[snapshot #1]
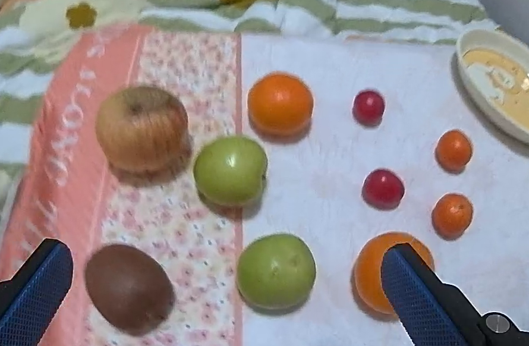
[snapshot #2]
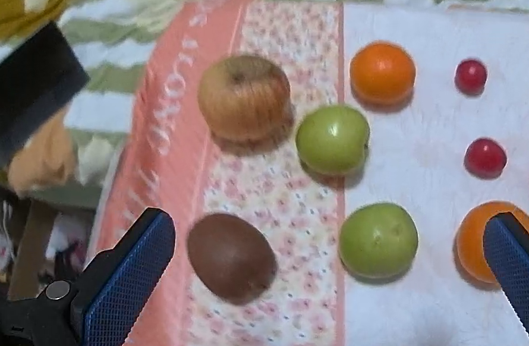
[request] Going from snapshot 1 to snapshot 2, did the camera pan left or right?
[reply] left
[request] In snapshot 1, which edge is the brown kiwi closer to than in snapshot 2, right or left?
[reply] left
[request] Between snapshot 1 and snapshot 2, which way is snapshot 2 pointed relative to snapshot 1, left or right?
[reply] left
